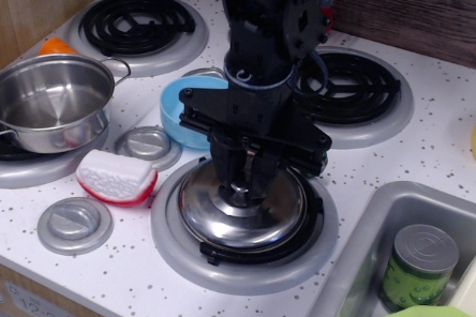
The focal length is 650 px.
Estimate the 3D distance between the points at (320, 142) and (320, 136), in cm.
0.5
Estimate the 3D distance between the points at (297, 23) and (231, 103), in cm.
7.8
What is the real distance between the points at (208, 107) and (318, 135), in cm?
7.2
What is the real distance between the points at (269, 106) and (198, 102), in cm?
5.5
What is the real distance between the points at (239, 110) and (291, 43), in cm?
6.8
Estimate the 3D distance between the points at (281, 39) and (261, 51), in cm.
1.3
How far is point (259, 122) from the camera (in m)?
0.396
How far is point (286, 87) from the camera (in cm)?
40.3
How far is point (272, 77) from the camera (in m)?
0.367
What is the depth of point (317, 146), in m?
0.399
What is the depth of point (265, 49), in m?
0.349
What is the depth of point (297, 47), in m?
0.350
